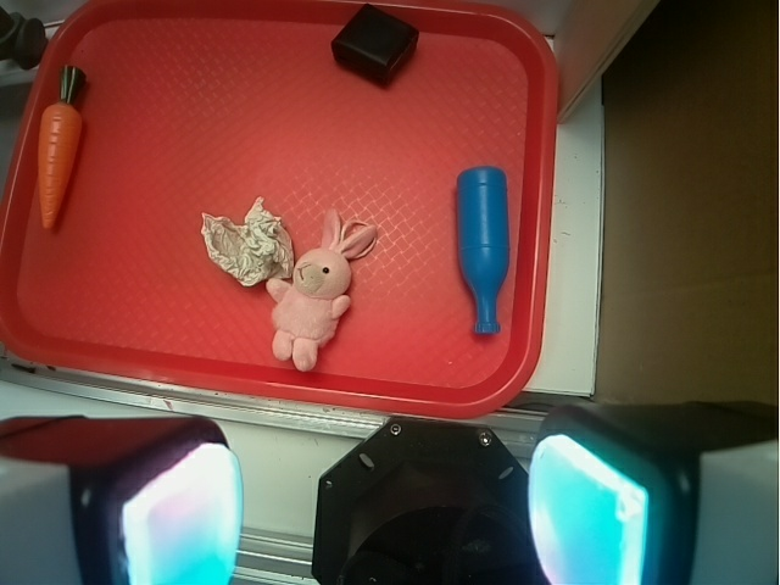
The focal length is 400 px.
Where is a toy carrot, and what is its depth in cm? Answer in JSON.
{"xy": [57, 151], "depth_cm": 28.5}
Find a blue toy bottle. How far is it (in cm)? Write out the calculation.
Location: (483, 241)
Edge pixels: (483, 166), (483, 334)
Size in pixels = 334 - 166 = 168 px
Physical size ≈ 11.0 cm
Distance from the camera = focal length * physical size / size in pixels = 400 * 11.0 / 168 = 26.2 cm
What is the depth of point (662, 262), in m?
0.220
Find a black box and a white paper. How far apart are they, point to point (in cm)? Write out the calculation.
Black box: pixel (374, 43), depth ≈ 27.9 cm
White paper: pixel (249, 241), depth ≈ 26.0 cm
Offset across the image ≈ 16.6 cm
Depth offset = 27.9 - 26.0 = 1.9 cm
Straight-line distance = sqrt(offset across the image^2 + depth offset^2) = sqrt(16.6^2 + 1.9^2) = 16.7 cm
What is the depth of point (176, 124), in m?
0.300
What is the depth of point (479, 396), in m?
0.265
